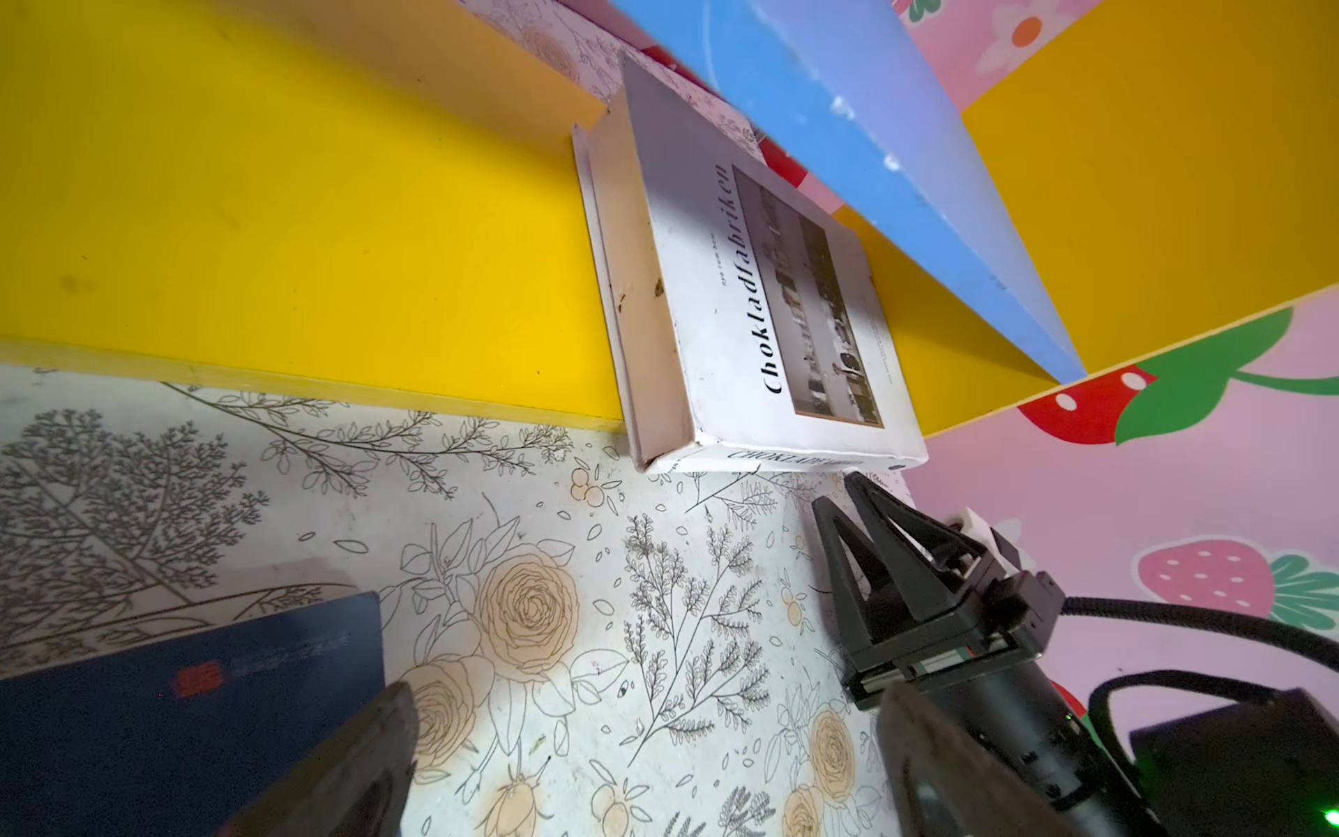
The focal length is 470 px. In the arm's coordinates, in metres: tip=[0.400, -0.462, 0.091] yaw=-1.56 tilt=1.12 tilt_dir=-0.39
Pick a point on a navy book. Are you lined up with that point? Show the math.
Navy book: at (182, 710)
Spot straight below the gripper: (489, 718)
Offset right in the image ≈ -0.072 m
Offset up in the image ≈ 0.001 m
Image right, in the arm's axes = (cos(yaw), sin(yaw)) = (cos(-1.56), sin(-1.56)) = (0.011, -1.000)
Image up, in the arm's axes = (-sin(yaw), cos(yaw)) = (1.000, 0.011)
Move = offset right × image right + offset up × image up = -0.072 × (0.011, -1.000) + 0.001 × (1.000, 0.011) = (0.000, 0.072) m
New position = tip + move = (0.400, -0.462) + (0.000, 0.072) = (0.400, -0.390) m
Distance to move = √(0.000² + 0.072²) = 0.072 m
Lined up (within 0.02 m)? 0.072 ≥ 0.02, so no
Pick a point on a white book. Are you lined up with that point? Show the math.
White book: at (761, 304)
Spot straight below the gripper: (489, 718)
Offset right in the image ≈ 0.092 m
Offset up in the image ≈ 0.173 m
Image right, in the arm's axes = (cos(yaw), sin(yaw)) = (cos(-1.56), sin(-1.56)) = (0.011, -1.000)
Image up, in the arm's axes = (-sin(yaw), cos(yaw)) = (1.000, 0.011)
Move = offset right × image right + offset up × image up = 0.092 × (0.011, -1.000) + 0.173 × (1.000, 0.011) = (0.174, -0.090) m
New position = tip + move = (0.400, -0.462) + (0.174, -0.090) = (0.574, -0.552) m
Distance to move = √(0.174² + (-0.090)²) = 0.196 m
Lined up (within 0.02 m)? 0.196 ≥ 0.02, so no
